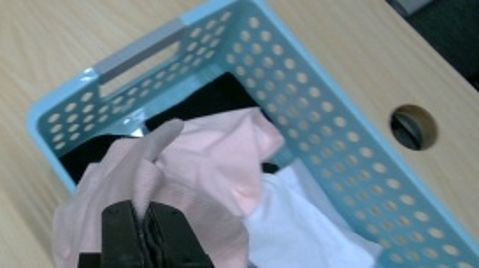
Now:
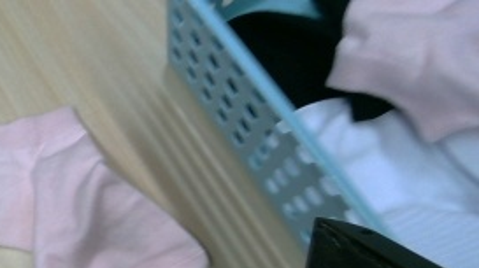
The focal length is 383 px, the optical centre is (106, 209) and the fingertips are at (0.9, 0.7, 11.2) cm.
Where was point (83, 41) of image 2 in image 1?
out of view
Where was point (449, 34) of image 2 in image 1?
[207, 166]
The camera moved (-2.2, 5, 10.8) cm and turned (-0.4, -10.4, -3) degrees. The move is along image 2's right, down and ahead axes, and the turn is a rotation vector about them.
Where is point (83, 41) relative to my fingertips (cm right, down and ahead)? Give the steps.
Same point in image 1: out of view, so can't triangulate
Depth ≈ 25.0 cm
Right of the camera = (x − centre x) × depth ÷ focal length = (83 − 106) × 25.0 ÷ 383 = -1.5 cm
Down from the camera = (y − centre y) × depth ÷ focal length = (41 − 209) × 25.0 ÷ 383 = -11.0 cm
Offset = (right, down, depth) − fingertips = (-1.5, -11.0, 25.0) − (0.9, 0.7, 11.2) = (-2.4, -11.7, 13.8) cm
If I closed now, would that point be between the fingertips? no
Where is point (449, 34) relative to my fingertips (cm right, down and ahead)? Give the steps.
Same point in image 1: (207, 166)
Lens distortion: small
Without the rotation = (207, 166) rotated by (0.4, 10.4, 3) degrees = (289, 168)
Disparity in x = 289 − 449 = -160 px
Pixels from centre = 289 − 106 = 183 px
Depth = (focal length × move right − pixels from centre × move ahead) ÷ disparity = (383 × (-2.2) − 183 × 10.8) ÷ (-160) = (-842.6 − 1976.4) ÷ (-160) = -2819 ÷ (-160) = 17.6 cm
Right of the camera = (x − centre x) × depth ÷ focal length = (449 − 106) × 17.6 ÷ 383 = 15.8 cm
Down from the camera = (y − centre y) × depth ÷ focal length = (34 − 209) × 17.6 ÷ 383 = -8.0 cm
Offset = (right, down, depth) − fingertips = (15.8, -8.0, 17.6) − (0.9, 0.7, 11.2) = (14.9, -8.7, 6.4) cm
If I closed now, would that point be between the fingertips? no
